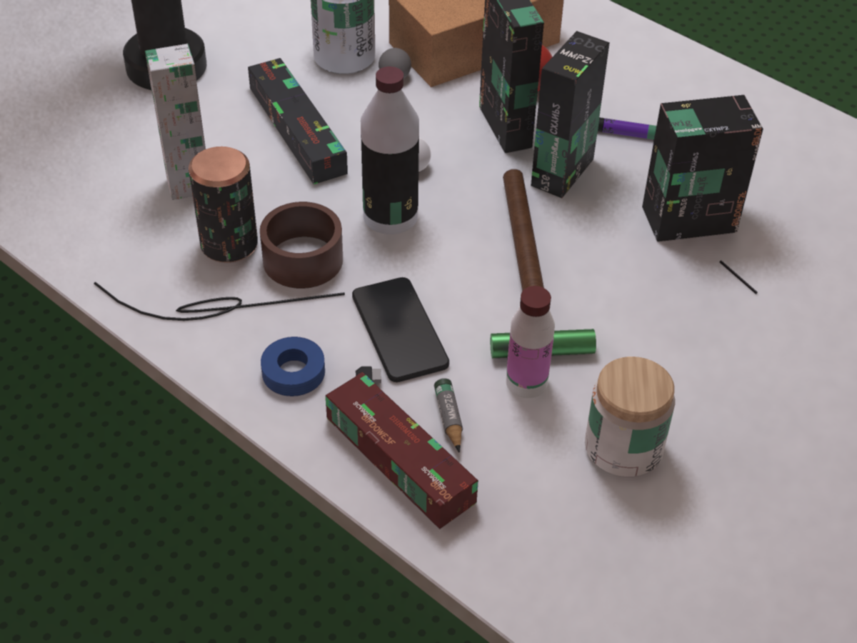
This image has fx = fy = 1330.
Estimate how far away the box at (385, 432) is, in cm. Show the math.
True span ≈ 18.1 cm
Opposite edges: (338, 387), (465, 510)
Span in the image = √((465 - 338)² + (510 - 387)²) = 177 px
Distance = focal length × true span / span in the image = 1330 × 18.1 / 177 = 136.0 cm
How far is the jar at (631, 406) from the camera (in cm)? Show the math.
True span ≈ 11.8 cm
Opposite edges: (616, 474), (642, 358)
Span in the image = √((642 - 616)² + (474 - 358)²) = 119 px
Distance = focal length × true span / span in the image = 1330 × 11.8 / 119 = 131.9 cm
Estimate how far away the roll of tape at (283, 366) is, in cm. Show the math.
True span ≈ 6.5 cm
Opposite edges: (261, 368), (324, 364)
Span in the image = √((324 - 261)² + (368 - 364)²) = 63 px
Distance = focal length × true span / span in the image = 1330 × 6.5 / 63 = 137.2 cm
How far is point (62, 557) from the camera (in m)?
2.062
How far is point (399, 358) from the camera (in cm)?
140.9
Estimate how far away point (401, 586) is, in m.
2.036
